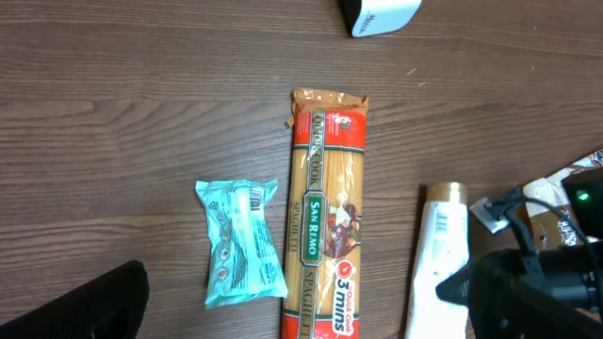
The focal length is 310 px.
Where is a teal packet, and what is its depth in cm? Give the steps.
Location: (246, 271)
Edge pixels: (236, 180), (246, 300)
Apparent span = sqrt((246 - 236)**2 + (300 - 180)**2) = 120 px
Real span ~ 12.3 cm
Depth = focal length * real span / apparent span = 310 * 12.3 / 120 = 31.8 cm
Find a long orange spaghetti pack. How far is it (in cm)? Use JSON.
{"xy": [321, 304], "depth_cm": 31.2}
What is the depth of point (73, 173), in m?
0.306
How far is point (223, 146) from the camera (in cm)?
34.8
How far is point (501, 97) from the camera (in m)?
0.465
